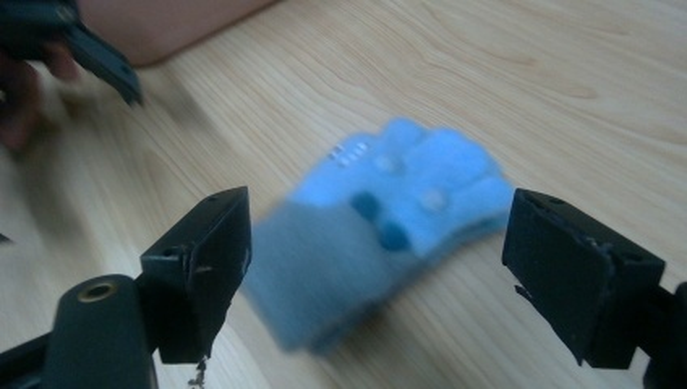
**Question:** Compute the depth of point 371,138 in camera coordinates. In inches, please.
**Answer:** 7.3 in

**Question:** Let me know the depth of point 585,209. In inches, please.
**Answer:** 6.7 in

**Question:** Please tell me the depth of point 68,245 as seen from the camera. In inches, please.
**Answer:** 7.5 in

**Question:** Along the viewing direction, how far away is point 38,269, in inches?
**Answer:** 7.3 in

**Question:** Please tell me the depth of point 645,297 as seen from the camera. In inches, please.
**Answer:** 2.6 in

